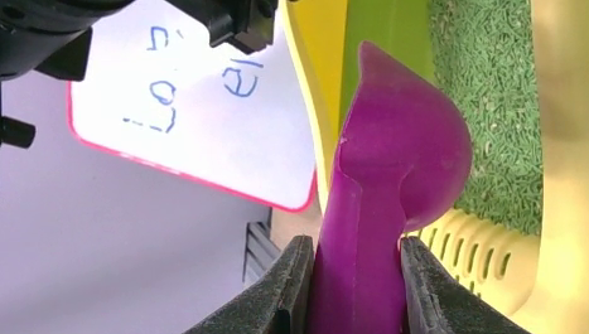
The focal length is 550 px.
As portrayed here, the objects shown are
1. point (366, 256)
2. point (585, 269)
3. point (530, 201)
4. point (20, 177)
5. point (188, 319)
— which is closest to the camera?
point (366, 256)

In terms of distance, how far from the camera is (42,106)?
2.229 feet

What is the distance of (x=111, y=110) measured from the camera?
64.2 centimetres

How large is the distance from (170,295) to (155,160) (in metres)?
0.258

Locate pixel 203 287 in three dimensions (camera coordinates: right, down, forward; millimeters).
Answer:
(-134, 183, 838)

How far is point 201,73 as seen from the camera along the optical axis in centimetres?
59.1

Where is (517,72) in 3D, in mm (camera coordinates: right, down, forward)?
(146, -62, 347)

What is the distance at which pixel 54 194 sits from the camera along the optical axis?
2.334ft

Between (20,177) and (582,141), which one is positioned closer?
(582,141)

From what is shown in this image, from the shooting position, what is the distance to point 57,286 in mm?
743

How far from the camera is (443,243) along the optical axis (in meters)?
0.312

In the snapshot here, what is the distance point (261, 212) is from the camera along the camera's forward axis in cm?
83.9

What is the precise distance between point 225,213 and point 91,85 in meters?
0.270

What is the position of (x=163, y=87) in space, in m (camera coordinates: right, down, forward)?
(-0.138, -0.084, 0.612)

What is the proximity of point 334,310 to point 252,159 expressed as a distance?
1.646 ft

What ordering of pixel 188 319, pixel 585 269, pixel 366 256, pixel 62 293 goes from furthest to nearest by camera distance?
1. pixel 188 319
2. pixel 62 293
3. pixel 585 269
4. pixel 366 256

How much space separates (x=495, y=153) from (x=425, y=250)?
0.860 ft

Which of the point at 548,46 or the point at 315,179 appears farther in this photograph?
the point at 315,179

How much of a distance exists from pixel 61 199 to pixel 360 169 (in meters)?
0.636

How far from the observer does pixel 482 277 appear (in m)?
0.279

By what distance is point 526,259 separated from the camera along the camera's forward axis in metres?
0.253

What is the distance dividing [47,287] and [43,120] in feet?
0.716
